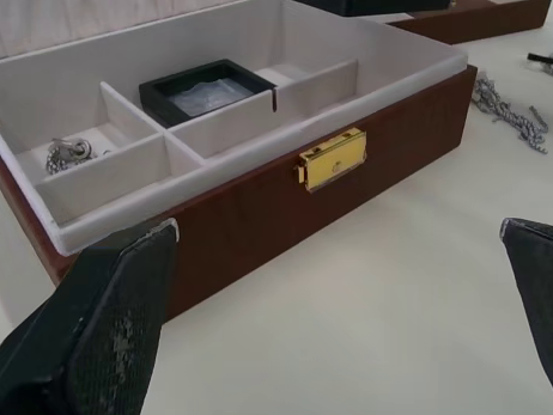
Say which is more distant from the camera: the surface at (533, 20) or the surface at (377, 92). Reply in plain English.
I'd go with the surface at (533, 20).

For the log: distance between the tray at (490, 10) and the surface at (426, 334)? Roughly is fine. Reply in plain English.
Close to 0.33 meters.

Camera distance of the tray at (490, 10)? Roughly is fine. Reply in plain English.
Maybe 0.39 meters.

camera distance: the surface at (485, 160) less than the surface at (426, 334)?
no

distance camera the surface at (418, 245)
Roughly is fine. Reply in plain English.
About 0.22 meters.

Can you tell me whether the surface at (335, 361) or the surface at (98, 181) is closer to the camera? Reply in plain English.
The surface at (335, 361) is closer.

